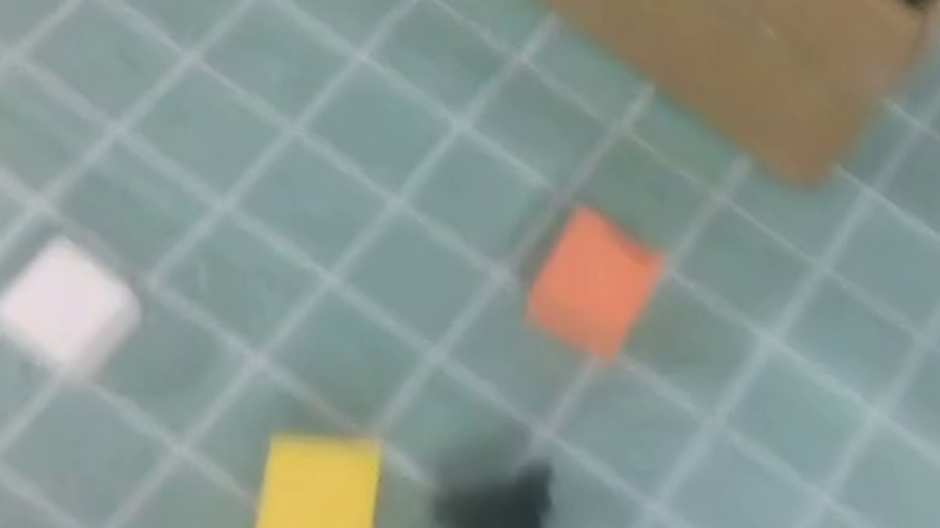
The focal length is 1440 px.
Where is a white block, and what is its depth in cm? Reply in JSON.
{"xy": [65, 313], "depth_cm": 49.5}
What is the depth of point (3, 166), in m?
0.52
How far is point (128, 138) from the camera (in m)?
0.53
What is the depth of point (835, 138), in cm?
53.1
